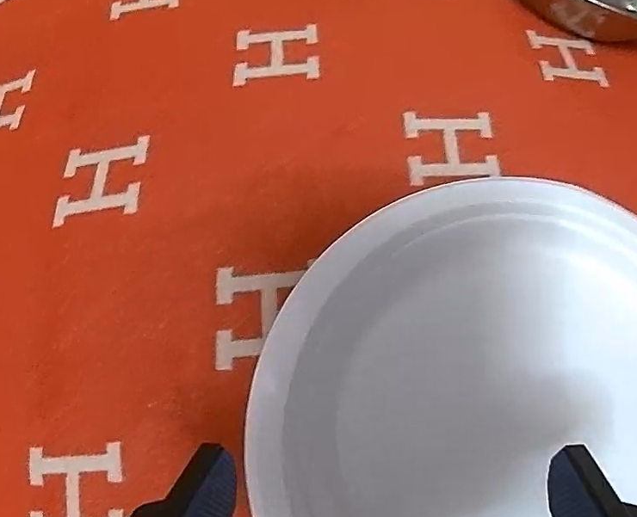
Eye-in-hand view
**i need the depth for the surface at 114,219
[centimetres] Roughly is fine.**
24 centimetres

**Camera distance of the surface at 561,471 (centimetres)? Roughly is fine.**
10 centimetres

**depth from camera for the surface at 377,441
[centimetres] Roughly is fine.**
19 centimetres

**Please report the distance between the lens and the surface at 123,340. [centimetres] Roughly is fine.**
22 centimetres

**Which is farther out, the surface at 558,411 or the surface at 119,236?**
the surface at 119,236

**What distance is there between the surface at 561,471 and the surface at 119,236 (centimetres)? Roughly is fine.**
21 centimetres

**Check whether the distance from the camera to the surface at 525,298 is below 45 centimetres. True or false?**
true

